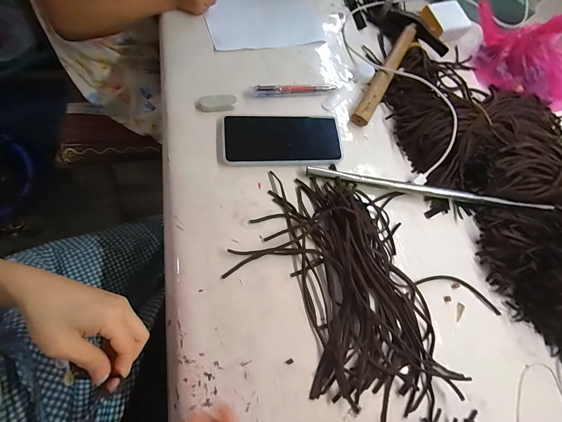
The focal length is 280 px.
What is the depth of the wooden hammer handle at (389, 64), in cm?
45.8
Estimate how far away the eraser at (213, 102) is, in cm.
40.5
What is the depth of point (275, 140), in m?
0.384
